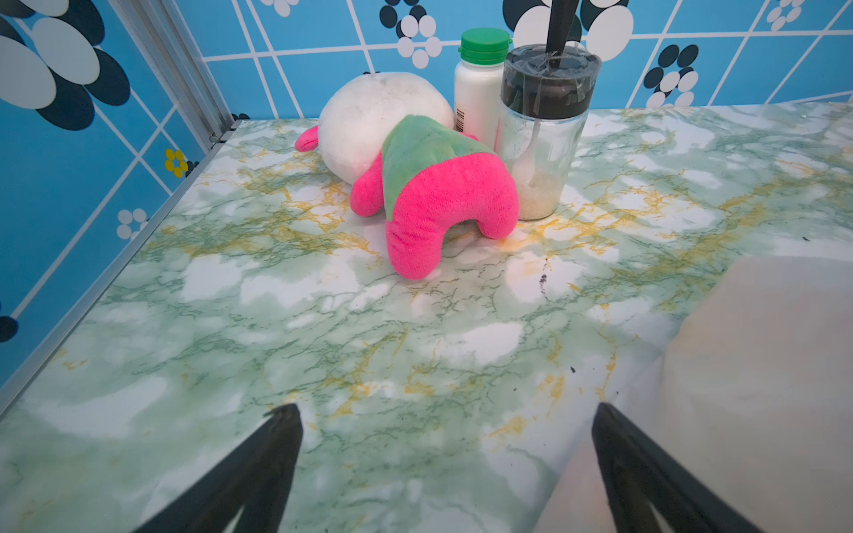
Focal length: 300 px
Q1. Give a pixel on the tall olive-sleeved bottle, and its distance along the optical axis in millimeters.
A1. I can't see the tall olive-sleeved bottle here.

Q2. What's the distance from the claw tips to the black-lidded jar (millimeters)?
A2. 178 millimeters

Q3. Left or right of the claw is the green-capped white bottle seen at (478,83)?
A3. right

